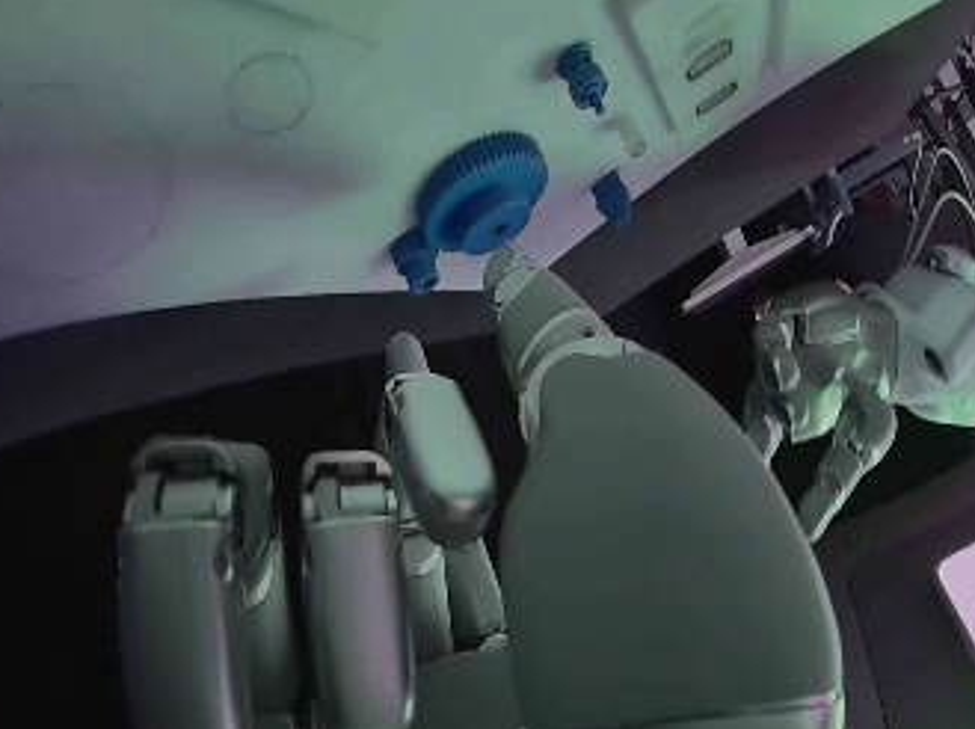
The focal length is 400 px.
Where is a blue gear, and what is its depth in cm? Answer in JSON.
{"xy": [481, 194], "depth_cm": 15.2}
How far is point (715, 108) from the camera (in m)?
0.173
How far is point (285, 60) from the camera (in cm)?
7.3
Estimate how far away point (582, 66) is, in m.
0.115
